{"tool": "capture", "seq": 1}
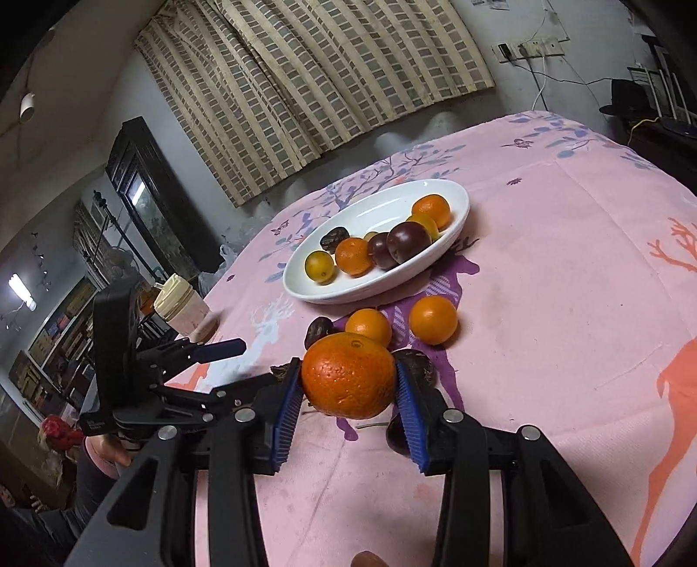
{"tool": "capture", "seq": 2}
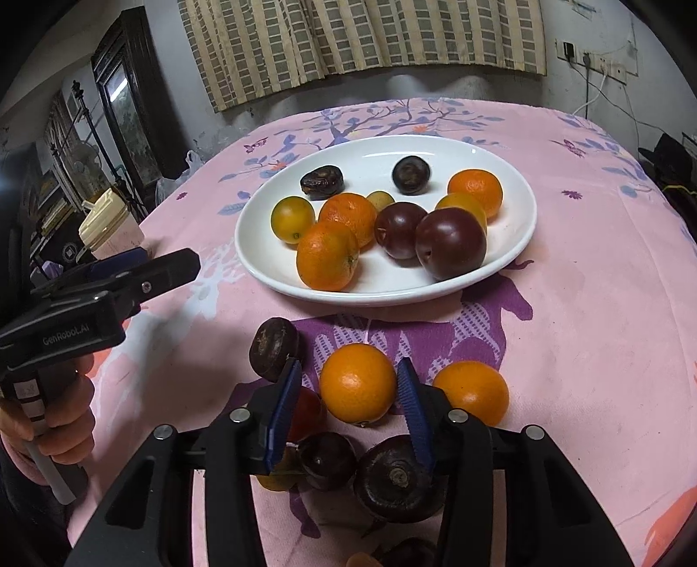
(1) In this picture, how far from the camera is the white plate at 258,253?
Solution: 0.199 m.
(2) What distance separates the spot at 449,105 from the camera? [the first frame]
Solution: 0.833 m.
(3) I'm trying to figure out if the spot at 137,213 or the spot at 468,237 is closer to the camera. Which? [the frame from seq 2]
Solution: The spot at 468,237.
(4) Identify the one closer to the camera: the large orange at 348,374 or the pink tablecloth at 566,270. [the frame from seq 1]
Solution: The large orange.
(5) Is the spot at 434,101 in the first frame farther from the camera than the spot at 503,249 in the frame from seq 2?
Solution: Yes.
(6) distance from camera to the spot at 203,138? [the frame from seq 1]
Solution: 1.113 m.
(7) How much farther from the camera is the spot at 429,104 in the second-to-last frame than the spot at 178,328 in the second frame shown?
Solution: 0.628 m.
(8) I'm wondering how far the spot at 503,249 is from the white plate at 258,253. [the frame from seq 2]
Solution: 0.176 m.
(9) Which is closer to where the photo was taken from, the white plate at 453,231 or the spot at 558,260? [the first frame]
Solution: The spot at 558,260.
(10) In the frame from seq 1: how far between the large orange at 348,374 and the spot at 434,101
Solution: 1.023 m.
